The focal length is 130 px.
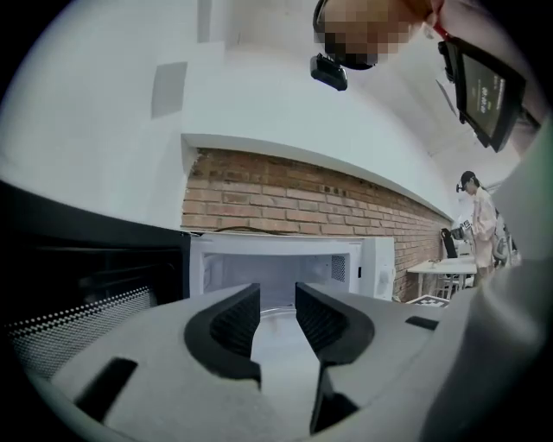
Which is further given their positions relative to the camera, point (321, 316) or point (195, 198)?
point (195, 198)

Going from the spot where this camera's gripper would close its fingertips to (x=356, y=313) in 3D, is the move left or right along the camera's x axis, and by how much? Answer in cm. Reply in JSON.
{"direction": "right", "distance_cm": 3.6}

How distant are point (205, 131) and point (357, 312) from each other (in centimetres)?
65.8

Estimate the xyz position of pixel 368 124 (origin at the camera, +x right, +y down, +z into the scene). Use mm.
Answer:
(680, -704, 700)

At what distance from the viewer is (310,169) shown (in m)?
0.715

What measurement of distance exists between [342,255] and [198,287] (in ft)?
0.947

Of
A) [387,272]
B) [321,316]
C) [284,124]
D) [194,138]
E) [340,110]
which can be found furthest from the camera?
[340,110]

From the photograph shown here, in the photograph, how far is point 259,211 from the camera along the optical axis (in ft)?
1.969

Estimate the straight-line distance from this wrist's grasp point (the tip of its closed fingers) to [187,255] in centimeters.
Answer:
14.1

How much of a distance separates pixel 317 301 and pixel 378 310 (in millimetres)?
40

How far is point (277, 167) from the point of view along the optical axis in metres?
0.663

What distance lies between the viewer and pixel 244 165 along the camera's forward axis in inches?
24.32

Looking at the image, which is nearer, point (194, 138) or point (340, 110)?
point (194, 138)

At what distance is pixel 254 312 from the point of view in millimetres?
98

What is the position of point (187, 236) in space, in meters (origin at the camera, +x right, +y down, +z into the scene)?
(-0.122, 0.021, 0.161)

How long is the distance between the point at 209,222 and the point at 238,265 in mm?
238

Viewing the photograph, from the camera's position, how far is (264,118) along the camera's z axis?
0.500 m

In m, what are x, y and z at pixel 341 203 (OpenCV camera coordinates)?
(0.402, -0.107, 0.734)

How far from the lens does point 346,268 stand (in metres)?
0.253

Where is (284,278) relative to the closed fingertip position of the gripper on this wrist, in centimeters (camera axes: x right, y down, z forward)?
(2.8, 16.5, 36.0)

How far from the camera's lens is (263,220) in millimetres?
597

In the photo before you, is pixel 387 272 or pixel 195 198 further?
pixel 195 198

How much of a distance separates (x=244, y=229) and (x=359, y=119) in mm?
1052

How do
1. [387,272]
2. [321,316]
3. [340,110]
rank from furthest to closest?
[340,110] > [387,272] > [321,316]

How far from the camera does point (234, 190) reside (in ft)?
1.924

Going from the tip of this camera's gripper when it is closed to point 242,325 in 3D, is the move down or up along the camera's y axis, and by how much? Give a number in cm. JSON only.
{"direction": "down", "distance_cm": 2.5}

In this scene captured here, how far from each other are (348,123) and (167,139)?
0.953 m
